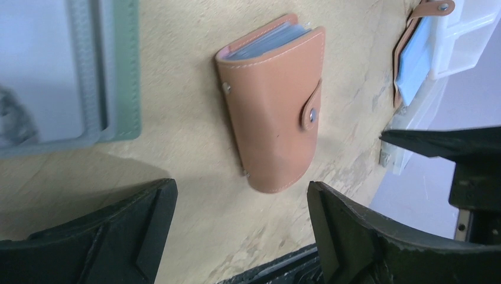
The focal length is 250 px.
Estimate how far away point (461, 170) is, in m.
0.218
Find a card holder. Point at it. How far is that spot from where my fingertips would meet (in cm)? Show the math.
Where the fingertips would meet: at (240, 186), depth ≈ 14.8 cm
Card holder: at (272, 82), depth ≈ 13.6 cm
Forward = object depth - fingertip depth = 13.6 - 14.8 = -1.2 cm
Right of the fingertips ≈ 1.7 cm
Down from the fingertips ≈ -5.7 cm
Distance = √(forward² + right² + down²) = √((-1.2)² + 1.7² + (-5.7)²) = 6.1 cm
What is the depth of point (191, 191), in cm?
16.7
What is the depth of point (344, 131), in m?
0.327
